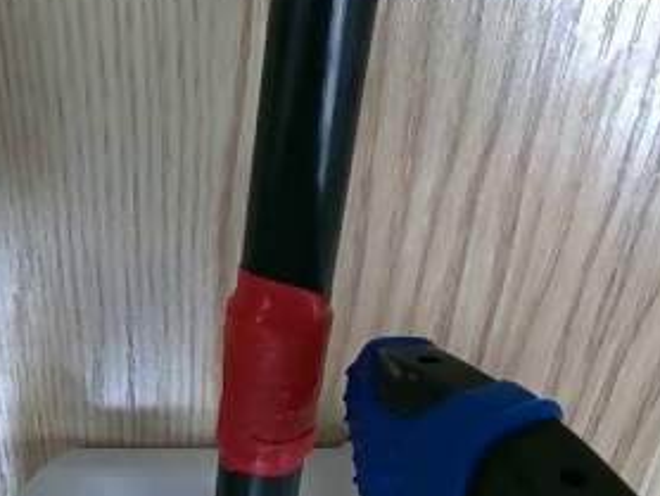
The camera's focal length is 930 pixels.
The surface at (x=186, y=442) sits 15.8 centimetres from the camera.
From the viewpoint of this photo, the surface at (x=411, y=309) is 14.9 centimetres away.
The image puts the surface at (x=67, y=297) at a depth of 14.0 centimetres.
